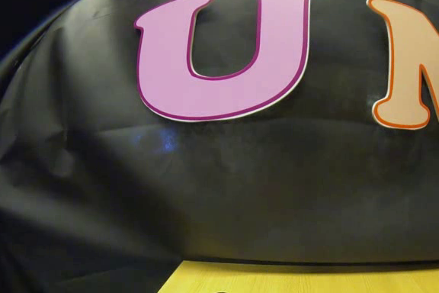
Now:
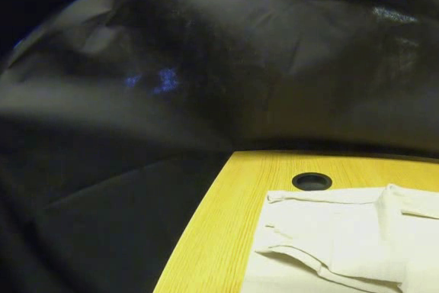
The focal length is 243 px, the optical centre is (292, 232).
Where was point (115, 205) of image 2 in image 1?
[98, 292]
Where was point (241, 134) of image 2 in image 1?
[184, 250]
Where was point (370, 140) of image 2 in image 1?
[281, 258]
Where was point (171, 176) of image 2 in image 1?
[135, 277]
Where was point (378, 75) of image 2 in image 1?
[275, 205]
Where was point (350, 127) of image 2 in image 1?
[261, 249]
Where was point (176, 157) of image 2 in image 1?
[137, 264]
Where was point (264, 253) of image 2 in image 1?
out of view
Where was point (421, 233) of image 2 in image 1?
out of view
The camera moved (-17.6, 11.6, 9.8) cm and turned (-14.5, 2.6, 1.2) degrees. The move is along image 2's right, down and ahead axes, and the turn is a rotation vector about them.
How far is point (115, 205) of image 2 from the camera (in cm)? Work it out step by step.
Match in image 1: (98, 292)
Lens distortion: too large to triangulate
Depth by eye ≈ 33.7 cm
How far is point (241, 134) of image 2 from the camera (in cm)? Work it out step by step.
Match in image 1: (184, 250)
Lens distortion: too large to triangulate
Depth by eye ≈ 37.0 cm
